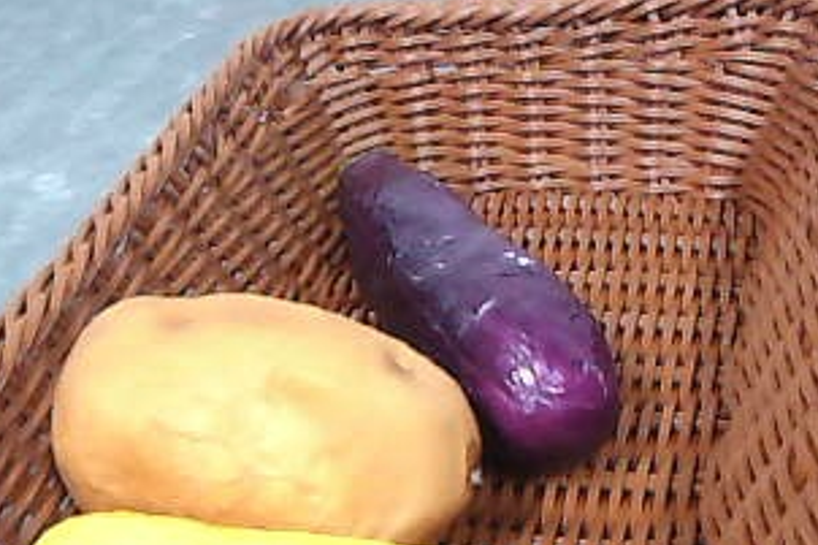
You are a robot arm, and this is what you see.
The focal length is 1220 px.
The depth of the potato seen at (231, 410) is 23.6 centimetres.
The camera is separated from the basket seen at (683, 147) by 37.9 centimetres.
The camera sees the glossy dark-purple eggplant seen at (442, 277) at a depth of 28.9 centimetres.
